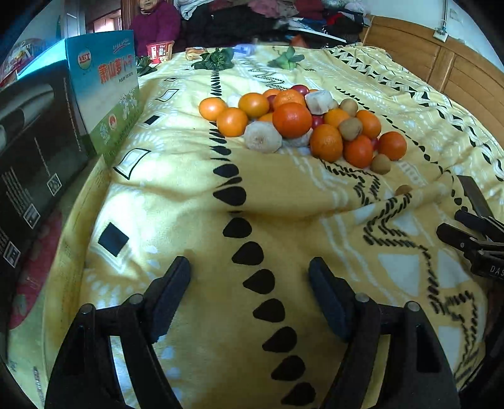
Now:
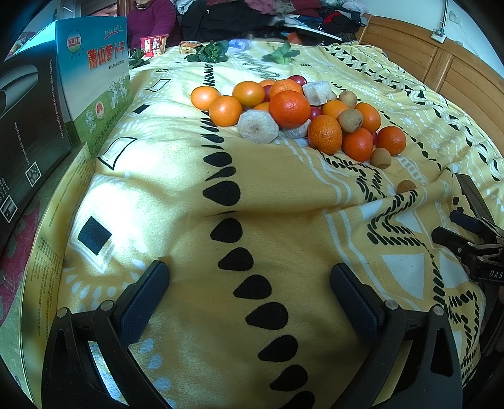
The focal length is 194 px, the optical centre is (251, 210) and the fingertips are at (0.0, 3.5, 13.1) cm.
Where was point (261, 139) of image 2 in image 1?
[266, 149]
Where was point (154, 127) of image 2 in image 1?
[166, 139]
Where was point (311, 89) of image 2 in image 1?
[312, 99]
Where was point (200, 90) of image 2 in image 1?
[208, 101]
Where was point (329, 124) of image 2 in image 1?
[330, 133]
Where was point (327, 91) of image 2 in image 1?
[328, 100]
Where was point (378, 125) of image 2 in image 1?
[378, 131]
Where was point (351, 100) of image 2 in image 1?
[352, 108]
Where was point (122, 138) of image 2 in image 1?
[136, 150]
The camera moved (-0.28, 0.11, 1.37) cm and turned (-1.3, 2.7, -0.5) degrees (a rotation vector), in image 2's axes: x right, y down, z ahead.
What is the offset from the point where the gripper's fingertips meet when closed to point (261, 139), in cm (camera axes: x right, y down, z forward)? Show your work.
Match in image 1: (266, 149)
Lens distortion: small
With the camera's turn undone = (266, 149) rotated by (1.3, -2.7, 0.5) degrees = (257, 144)
Parallax in y = 144 - 139 = 5 px, too small to triangulate
Estimated depth ≈ 17.6 cm
Right of the camera ≈ 1.0 cm
Down from the camera ≈ -6.8 cm
Offset = (right, down, depth) - fingertips = (1.0, -6.8, 17.6) - (0.0, 3.5, 13.1) = (1.0, -10.3, 4.5) cm
Between the fingers? no
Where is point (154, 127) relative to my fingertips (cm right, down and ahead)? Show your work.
Match in image 1: (166, 139)
Lens distortion: too large to triangulate
Estimated depth ≈ 15.5 cm
Right of the camera ≈ -9.2 cm
Down from the camera ≈ -7.8 cm
Offset = (right, down, depth) - fingertips = (-9.2, -7.8, 15.5) - (0.0, 3.5, 13.1) = (-9.2, -11.3, 2.4) cm
Between the fingers? no
